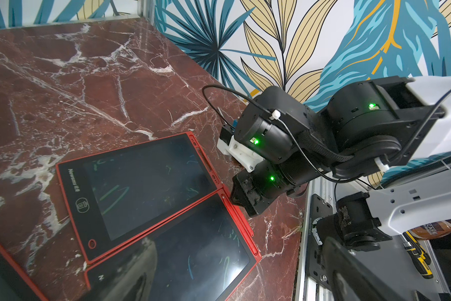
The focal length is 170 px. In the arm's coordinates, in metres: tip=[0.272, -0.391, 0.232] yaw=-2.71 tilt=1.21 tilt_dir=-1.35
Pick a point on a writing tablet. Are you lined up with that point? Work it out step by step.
Writing tablet: at (128, 187)
Where the gripper would land if it went straight down: (169, 276)
Error right in the picture ≈ -0.091 m
Error up in the picture ≈ 0.108 m
Picture right, in the arm's axes = (cos(yaw), sin(yaw)) = (cos(-2.71), sin(-2.71)) = (-0.908, -0.418)
Picture up, in the arm's axes = (-sin(yaw), cos(yaw)) = (0.418, -0.908)
Move = error right × picture right + error up × picture up = -0.091 × (-0.908, -0.418) + 0.108 × (0.418, -0.908) = (0.128, -0.060) m
Target = tip + move = (0.272, -0.391) + (0.128, -0.060) = (0.400, -0.451) m
Length of the move = √(0.128² + (-0.060)²) = 0.141 m
Lined up (within 0.02 m)? 0.141 ≥ 0.02, so no
